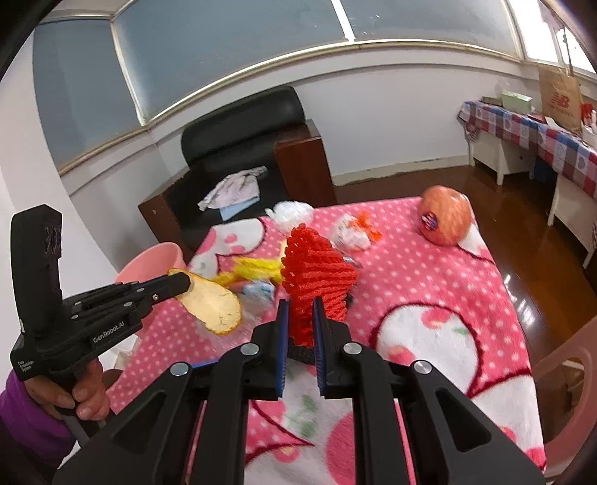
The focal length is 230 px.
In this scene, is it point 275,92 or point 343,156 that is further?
point 343,156

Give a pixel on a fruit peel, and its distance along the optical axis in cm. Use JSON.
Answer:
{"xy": [215, 304], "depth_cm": 18.9}

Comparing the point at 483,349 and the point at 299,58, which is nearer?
the point at 483,349

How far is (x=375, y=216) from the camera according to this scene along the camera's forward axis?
0.368 metres

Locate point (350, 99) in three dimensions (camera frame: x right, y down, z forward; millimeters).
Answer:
(334, -953, 1256)

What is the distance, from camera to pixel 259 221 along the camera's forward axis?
0.458 m

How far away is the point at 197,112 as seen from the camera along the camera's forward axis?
1278mm

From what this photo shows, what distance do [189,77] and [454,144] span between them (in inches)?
79.14

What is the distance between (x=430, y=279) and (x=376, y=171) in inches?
59.10

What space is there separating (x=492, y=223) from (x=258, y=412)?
1339mm

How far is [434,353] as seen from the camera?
177 mm

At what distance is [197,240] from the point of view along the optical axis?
968 mm

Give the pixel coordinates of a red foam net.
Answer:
(317,269)

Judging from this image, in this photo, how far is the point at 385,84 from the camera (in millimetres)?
1159

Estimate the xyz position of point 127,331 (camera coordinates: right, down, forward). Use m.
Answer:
(-0.109, 0.055, 0.108)

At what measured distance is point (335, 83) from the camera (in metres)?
1.191

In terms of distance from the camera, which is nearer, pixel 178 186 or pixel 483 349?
pixel 483 349

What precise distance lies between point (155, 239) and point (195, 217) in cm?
65.9

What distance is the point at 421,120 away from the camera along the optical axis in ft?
4.217
